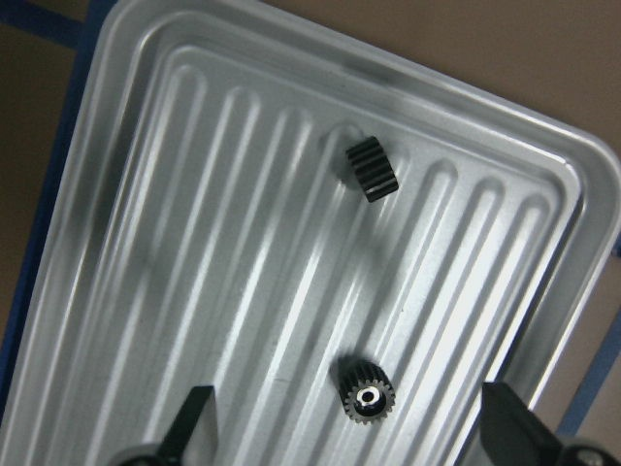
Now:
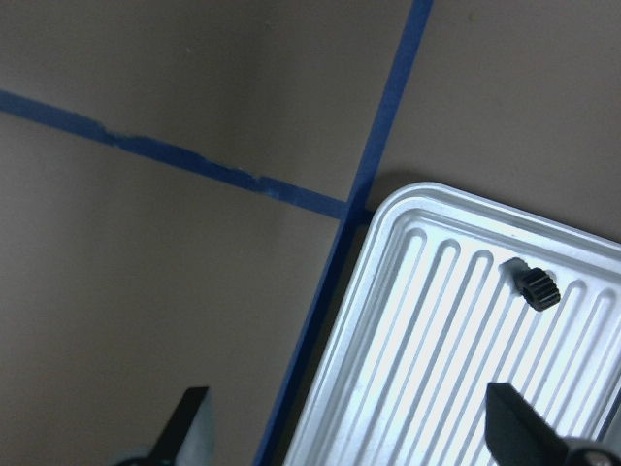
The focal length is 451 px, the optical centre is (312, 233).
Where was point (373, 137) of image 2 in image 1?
out of view
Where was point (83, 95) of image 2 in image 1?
out of view
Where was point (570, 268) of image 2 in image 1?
[432, 142]
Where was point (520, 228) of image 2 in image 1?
[355, 75]
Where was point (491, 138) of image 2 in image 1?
out of view
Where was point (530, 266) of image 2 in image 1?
[366, 136]
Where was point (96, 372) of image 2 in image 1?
out of view
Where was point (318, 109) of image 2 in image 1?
out of view
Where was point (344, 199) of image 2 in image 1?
[82, 19]
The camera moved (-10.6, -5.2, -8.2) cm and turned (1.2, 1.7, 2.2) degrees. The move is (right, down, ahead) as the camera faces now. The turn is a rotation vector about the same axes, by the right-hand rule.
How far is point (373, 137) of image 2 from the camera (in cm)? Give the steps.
In image 1: out of view, so can't triangulate
Estimated depth ≈ 23.5 cm
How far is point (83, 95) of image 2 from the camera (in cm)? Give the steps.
In image 1: out of view, so can't triangulate
Estimated depth ≈ 21.8 cm
